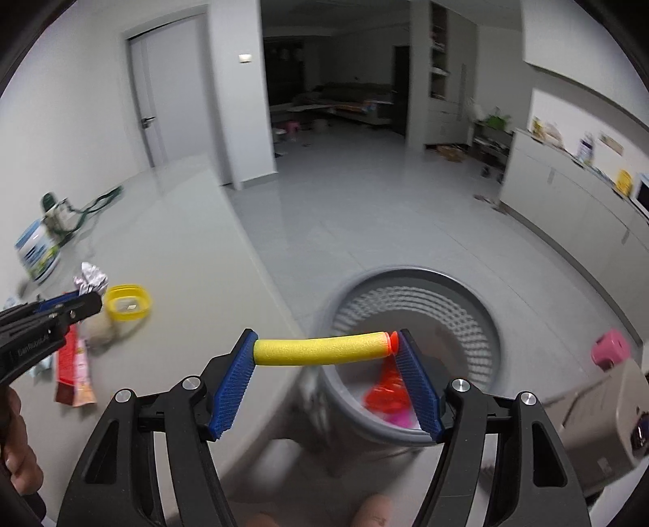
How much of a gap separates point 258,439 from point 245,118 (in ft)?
7.883

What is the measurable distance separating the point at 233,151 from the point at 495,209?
8.433ft

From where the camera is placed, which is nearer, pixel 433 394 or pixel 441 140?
pixel 433 394

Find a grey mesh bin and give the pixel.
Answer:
(422, 324)

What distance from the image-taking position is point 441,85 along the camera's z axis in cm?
244.0

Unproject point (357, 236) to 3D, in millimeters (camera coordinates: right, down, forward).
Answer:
(214, -269, 1649)

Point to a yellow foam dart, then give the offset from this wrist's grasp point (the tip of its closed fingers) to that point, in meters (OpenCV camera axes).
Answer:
(320,347), offset (-0.004, -0.004, -0.018)

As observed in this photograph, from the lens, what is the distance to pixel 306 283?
53.56 inches

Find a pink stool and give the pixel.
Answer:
(611, 348)

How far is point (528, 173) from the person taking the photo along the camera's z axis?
1485 millimetres

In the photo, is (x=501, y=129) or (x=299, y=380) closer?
(x=299, y=380)

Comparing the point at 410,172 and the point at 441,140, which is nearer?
the point at 410,172

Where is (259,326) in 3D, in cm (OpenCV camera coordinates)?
(-7.8, 5.8, 28.3)

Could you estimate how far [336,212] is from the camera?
6.199 feet

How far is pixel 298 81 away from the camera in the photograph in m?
5.269

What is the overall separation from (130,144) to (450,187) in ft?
10.206

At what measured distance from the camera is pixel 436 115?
106.47 inches

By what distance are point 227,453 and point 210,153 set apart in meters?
2.655

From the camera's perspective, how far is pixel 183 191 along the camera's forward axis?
1.983 ft

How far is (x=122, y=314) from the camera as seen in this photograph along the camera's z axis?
0.256m
